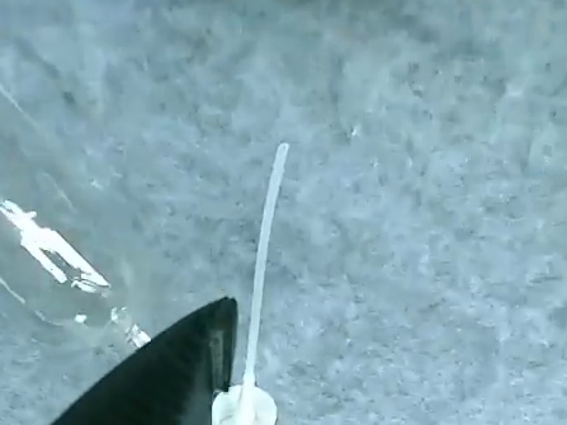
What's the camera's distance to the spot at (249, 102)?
Approximately 162 mm
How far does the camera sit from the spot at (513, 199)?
Approximately 170 mm
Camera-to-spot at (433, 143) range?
Approximately 163 mm
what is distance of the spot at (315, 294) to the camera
Approximately 190 mm
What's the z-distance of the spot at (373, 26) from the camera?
Approximately 150 mm
